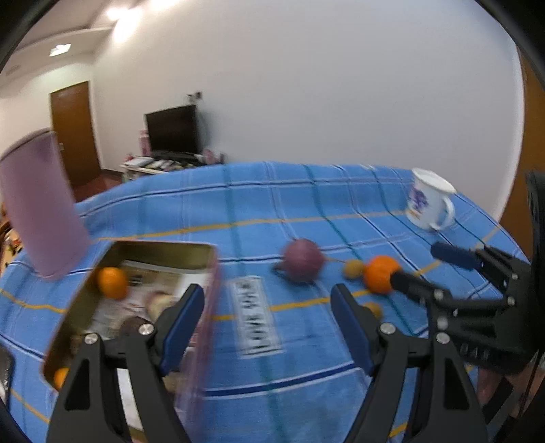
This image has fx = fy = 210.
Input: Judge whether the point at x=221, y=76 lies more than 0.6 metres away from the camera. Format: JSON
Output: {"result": true}
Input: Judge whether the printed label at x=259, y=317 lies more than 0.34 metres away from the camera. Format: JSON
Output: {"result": false}
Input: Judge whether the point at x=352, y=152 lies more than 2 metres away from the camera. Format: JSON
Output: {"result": false}
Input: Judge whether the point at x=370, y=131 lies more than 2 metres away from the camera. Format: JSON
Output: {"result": false}
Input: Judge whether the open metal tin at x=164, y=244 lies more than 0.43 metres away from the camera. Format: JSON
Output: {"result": false}
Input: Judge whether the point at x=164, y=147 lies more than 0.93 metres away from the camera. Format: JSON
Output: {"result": true}
